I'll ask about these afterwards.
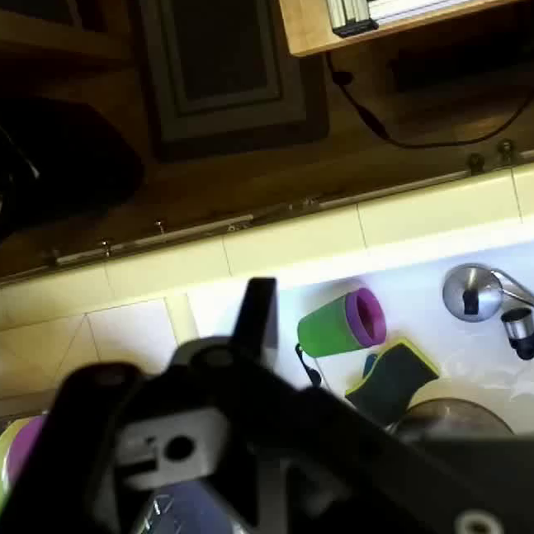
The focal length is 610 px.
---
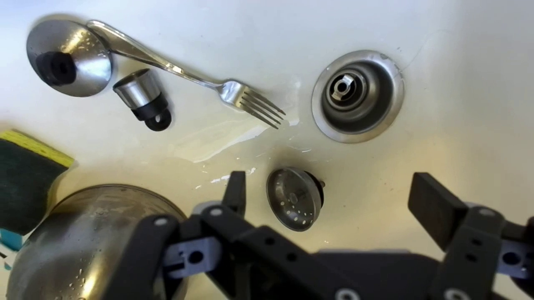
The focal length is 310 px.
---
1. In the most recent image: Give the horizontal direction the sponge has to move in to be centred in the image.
right
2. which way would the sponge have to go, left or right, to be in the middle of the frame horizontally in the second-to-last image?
left
